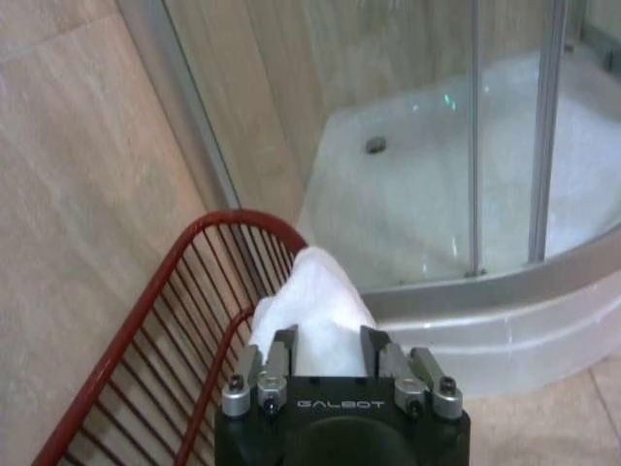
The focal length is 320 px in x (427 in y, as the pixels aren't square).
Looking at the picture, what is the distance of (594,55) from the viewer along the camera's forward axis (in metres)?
0.794

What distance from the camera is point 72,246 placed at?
300 mm

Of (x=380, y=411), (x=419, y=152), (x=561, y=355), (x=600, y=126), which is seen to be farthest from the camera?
(x=600, y=126)

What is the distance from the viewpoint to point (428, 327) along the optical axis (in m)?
0.483

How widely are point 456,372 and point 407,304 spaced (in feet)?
0.382

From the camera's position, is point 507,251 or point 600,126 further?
point 600,126

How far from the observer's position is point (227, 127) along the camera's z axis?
1.389 ft

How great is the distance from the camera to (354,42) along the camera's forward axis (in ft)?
1.165

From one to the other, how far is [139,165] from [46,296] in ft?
0.482

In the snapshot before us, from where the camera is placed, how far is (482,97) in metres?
0.351

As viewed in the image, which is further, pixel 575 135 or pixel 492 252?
pixel 575 135

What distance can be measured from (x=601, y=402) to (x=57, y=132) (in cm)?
75.1

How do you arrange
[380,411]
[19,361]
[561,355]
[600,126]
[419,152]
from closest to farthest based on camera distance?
[380,411] < [19,361] < [419,152] < [561,355] < [600,126]

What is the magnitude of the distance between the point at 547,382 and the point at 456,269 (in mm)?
218

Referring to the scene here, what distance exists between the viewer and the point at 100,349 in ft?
1.043

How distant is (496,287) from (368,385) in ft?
1.327

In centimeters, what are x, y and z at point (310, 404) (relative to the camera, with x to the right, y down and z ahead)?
(-0.2, 4.7, 12.0)

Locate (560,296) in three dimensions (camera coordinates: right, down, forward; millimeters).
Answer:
(355, 64, 458)

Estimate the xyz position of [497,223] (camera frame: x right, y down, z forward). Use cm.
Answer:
(24.1, -1.4, 42.0)

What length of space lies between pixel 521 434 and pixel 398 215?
327 mm

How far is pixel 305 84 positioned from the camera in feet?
1.269

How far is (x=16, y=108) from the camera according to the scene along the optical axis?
0.265 metres

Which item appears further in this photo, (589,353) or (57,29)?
(589,353)
